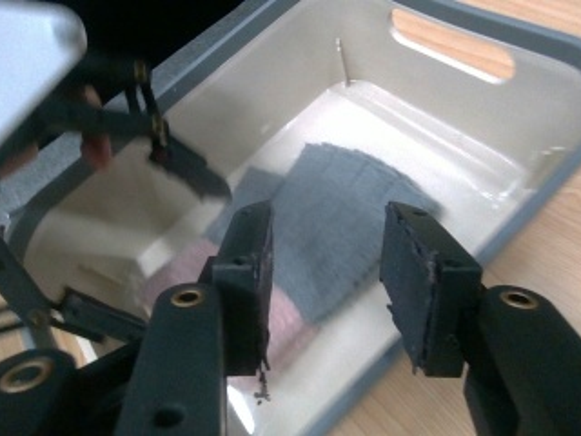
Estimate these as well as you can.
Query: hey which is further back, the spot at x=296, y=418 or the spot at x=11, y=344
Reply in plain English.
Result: Looks like the spot at x=11, y=344.
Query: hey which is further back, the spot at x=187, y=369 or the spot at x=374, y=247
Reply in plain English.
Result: Looks like the spot at x=374, y=247.
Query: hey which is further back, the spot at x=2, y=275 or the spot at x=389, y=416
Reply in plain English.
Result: Looks like the spot at x=389, y=416.
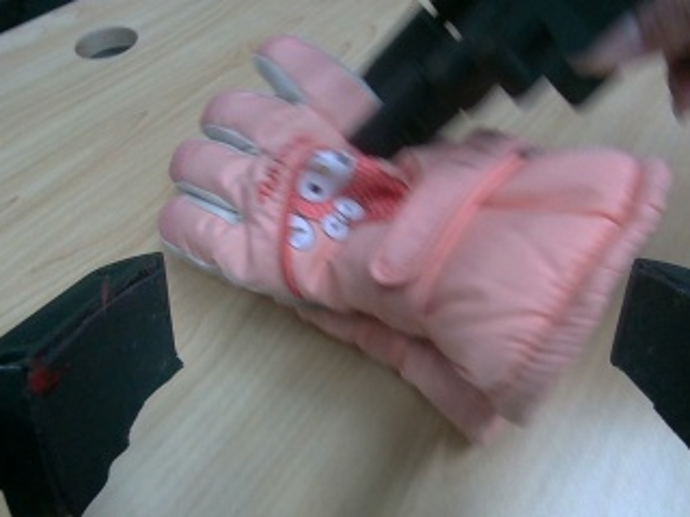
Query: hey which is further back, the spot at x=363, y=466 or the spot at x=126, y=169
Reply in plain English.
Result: Looks like the spot at x=126, y=169.
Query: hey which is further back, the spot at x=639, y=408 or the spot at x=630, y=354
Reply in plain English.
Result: Looks like the spot at x=639, y=408.
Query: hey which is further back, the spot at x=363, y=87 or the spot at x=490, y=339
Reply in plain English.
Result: Looks like the spot at x=363, y=87.
